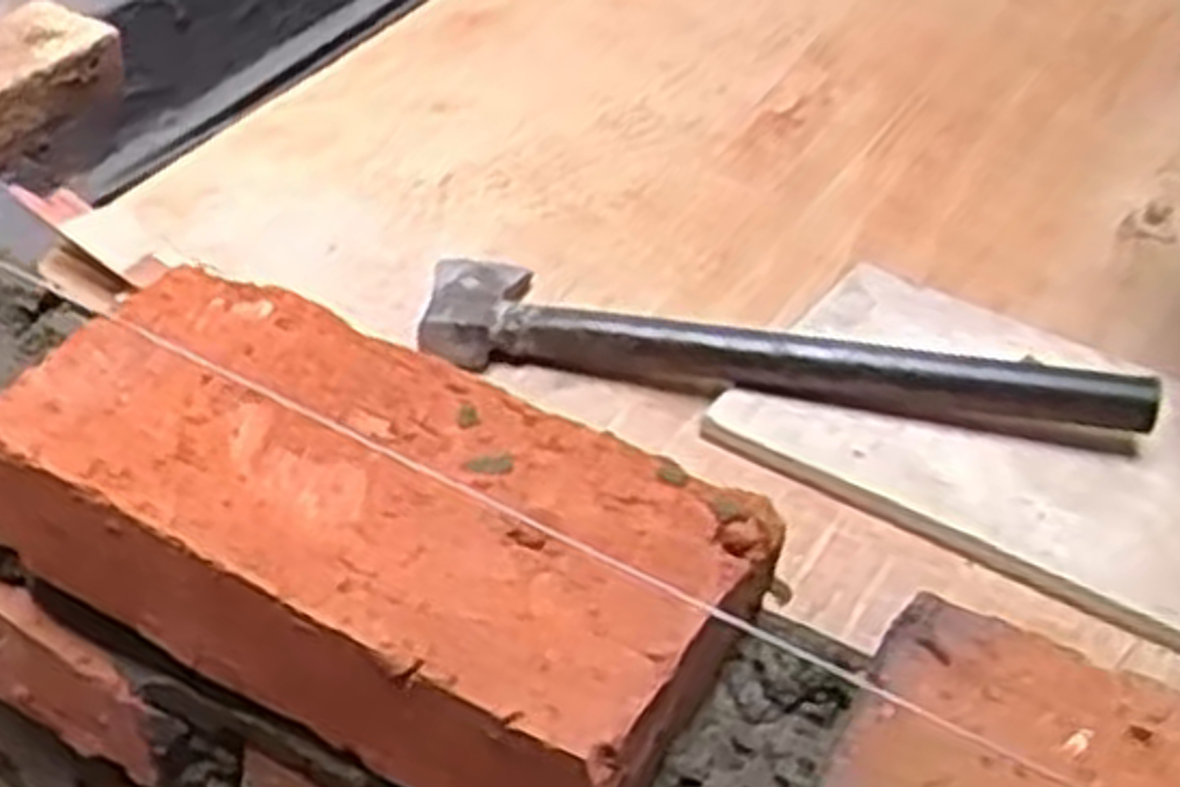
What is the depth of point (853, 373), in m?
0.587
